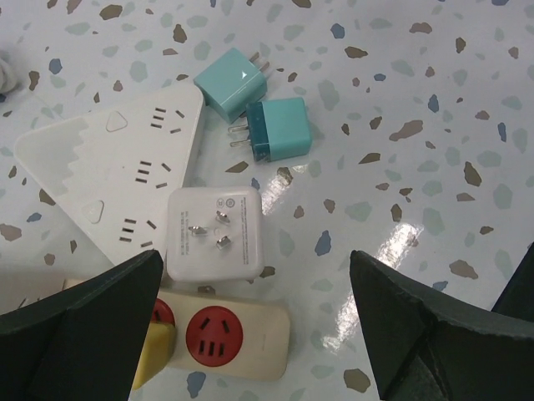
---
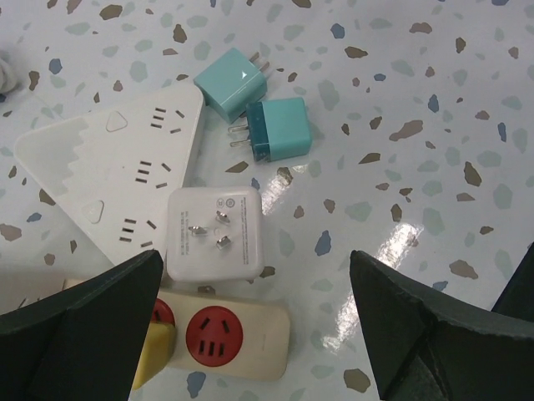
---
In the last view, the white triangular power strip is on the left.
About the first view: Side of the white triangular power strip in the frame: left.
